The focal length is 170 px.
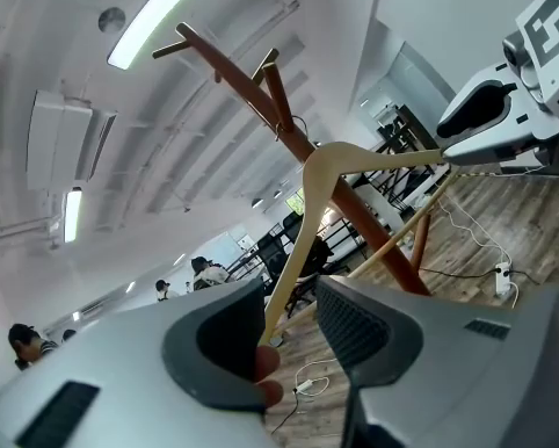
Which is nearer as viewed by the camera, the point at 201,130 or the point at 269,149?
the point at 201,130

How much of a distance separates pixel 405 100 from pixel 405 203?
3423mm

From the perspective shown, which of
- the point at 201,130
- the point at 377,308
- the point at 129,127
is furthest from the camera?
the point at 201,130

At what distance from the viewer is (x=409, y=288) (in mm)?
221

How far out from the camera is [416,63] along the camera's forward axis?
2299 millimetres

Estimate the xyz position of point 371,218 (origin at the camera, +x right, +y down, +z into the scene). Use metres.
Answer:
(0.128, -0.005, 0.226)

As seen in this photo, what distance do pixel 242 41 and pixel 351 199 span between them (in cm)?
286.8

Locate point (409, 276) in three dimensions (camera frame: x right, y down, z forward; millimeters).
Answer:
(186, 82, 217)

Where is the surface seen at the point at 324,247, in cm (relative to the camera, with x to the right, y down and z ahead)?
(68.4, 37.6, 266.6)

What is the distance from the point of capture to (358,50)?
1.66m

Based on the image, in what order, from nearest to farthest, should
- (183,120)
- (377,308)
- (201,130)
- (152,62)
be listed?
(377,308)
(152,62)
(183,120)
(201,130)

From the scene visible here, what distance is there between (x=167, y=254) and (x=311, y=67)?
5889mm

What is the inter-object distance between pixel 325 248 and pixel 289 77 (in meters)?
3.67

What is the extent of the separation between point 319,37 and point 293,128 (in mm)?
3458

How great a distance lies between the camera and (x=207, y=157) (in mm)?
3771

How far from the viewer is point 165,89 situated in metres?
1.65

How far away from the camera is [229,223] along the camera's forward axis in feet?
15.32

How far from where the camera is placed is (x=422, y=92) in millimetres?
2842

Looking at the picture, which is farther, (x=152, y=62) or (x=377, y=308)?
(x=152, y=62)

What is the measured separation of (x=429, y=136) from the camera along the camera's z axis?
2.02 meters

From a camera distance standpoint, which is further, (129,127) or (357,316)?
(129,127)

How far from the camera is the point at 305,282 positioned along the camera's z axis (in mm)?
2667

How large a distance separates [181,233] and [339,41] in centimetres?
534.6
